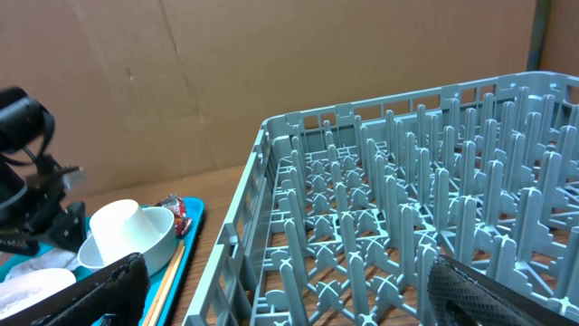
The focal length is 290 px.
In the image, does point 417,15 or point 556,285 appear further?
point 417,15

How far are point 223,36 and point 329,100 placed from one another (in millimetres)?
236

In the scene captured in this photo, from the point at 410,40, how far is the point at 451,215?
37.0cm

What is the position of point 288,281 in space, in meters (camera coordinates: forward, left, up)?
(0.237, -0.001, -0.097)

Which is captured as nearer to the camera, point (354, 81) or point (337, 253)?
point (337, 253)

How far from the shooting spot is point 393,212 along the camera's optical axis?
1.065 ft

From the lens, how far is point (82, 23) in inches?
20.16

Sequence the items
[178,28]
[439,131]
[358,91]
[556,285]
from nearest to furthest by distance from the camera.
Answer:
[556,285], [439,131], [178,28], [358,91]

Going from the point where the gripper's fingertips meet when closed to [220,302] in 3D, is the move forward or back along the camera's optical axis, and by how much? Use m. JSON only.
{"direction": "forward", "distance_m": 0.076}

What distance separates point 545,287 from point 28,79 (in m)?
0.818

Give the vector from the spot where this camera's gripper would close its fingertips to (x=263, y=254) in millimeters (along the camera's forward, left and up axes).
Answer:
(240, 26, -71)

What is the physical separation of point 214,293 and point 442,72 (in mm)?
601

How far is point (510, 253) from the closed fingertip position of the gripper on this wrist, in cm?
21.5

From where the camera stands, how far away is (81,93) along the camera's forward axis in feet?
1.853

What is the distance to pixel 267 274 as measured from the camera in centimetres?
33.2

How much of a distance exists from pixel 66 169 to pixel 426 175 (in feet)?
1.621

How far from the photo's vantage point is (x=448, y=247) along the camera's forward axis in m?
0.305

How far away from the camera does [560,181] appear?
1.170 ft

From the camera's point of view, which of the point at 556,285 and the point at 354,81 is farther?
the point at 354,81

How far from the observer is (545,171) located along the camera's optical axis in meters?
0.305

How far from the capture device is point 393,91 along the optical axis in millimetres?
594

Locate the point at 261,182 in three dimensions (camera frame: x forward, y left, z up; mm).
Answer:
(382, 34, -27)

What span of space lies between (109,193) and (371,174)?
0.563 m

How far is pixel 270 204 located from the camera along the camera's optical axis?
1.370 ft

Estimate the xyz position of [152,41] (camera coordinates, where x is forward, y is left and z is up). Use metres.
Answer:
(0.530, 0.244, 0.219)

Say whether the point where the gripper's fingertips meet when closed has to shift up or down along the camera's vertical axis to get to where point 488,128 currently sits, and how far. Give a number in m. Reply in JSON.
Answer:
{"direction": "up", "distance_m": 0.085}

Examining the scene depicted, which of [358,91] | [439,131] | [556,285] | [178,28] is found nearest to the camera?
[556,285]
